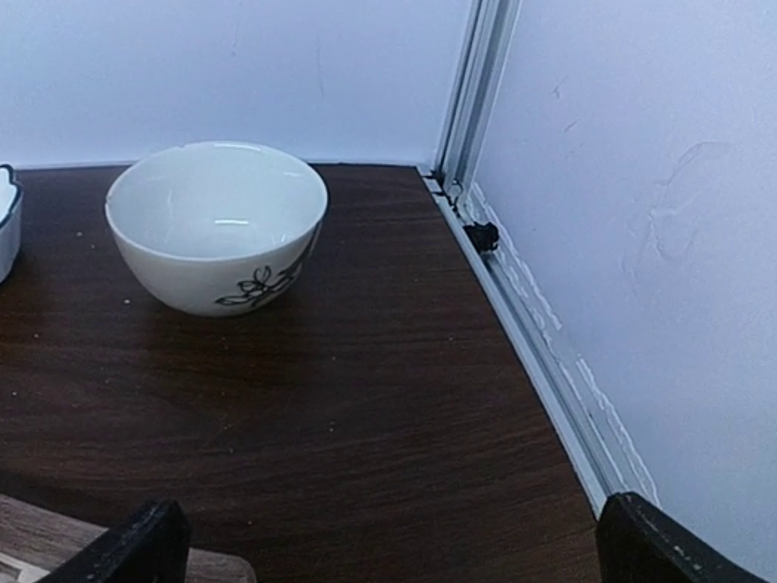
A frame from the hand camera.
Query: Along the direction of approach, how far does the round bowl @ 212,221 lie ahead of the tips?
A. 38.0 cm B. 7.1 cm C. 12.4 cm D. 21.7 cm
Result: D.
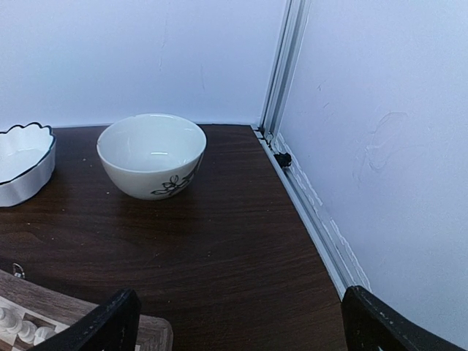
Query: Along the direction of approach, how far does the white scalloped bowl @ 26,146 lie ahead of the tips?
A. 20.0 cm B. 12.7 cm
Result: A.
